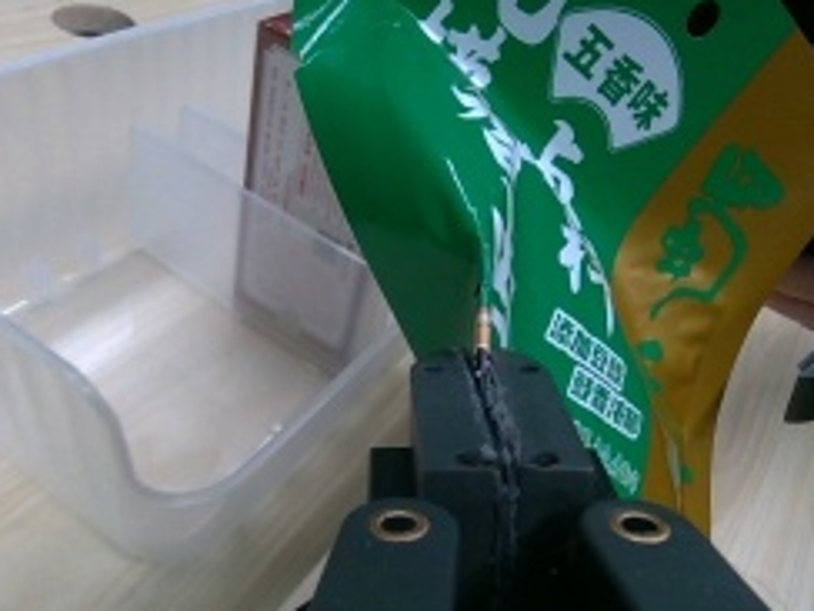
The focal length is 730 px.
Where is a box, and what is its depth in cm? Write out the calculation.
Position in the image: (28, 191)
Edge pixels: (31, 58), (199, 555)
Apparent size = sqrt((199 - 31)^2 + (555 - 58)^2) = 525 px
Real size ≈ 17.2 cm
Depth = focal length * real size / apparent size = 730 * 17.2 / 525 = 23.9 cm
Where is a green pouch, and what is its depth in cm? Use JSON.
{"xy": [595, 141], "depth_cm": 15.5}
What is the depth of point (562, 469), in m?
0.080
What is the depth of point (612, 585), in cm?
6.4
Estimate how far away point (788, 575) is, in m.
0.289
